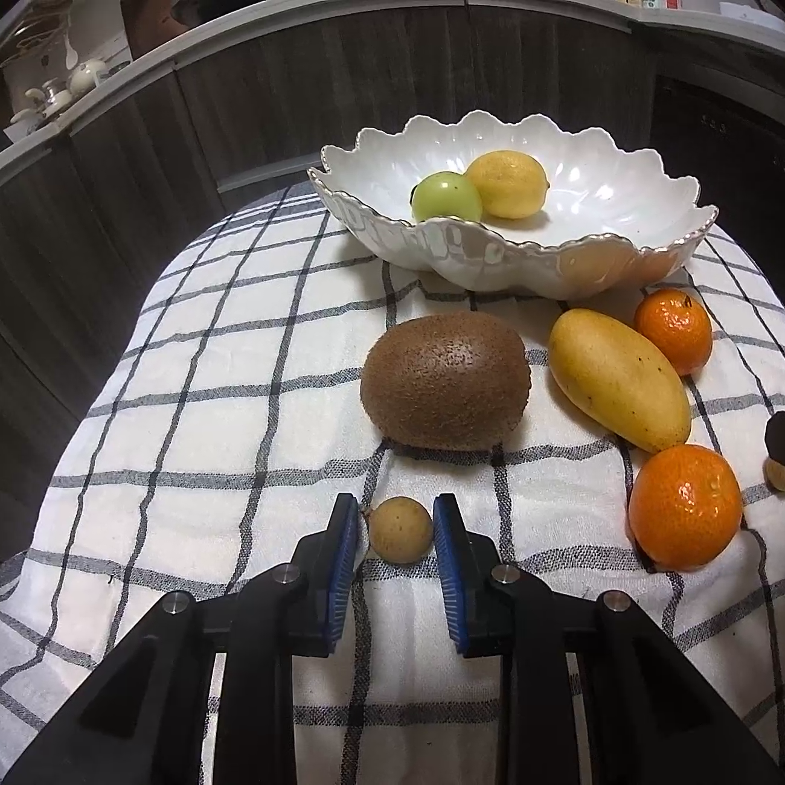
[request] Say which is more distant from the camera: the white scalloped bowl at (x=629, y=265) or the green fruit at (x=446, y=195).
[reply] green fruit
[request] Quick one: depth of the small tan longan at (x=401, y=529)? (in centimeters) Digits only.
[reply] 11.7
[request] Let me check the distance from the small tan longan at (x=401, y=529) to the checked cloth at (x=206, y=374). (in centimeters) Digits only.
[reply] 15.1
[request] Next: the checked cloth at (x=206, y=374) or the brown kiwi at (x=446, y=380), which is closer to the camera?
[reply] brown kiwi
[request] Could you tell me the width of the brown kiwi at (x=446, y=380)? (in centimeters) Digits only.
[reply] 6.1
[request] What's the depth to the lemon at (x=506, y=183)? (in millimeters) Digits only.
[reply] 212
